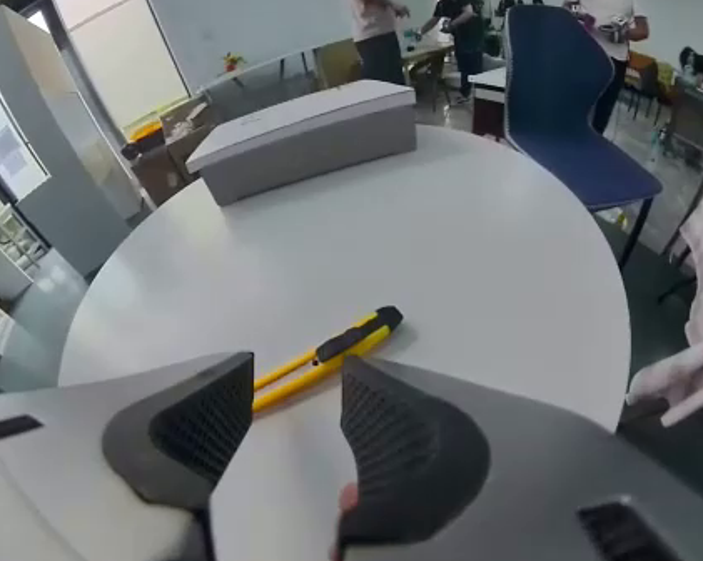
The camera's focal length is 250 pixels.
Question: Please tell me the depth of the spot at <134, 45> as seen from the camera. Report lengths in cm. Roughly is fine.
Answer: 120

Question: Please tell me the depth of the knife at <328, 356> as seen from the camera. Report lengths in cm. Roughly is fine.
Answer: 12

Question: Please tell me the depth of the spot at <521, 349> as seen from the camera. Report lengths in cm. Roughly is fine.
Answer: 12

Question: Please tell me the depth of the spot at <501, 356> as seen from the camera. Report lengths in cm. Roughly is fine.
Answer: 12

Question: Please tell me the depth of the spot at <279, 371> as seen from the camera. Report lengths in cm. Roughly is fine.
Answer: 13

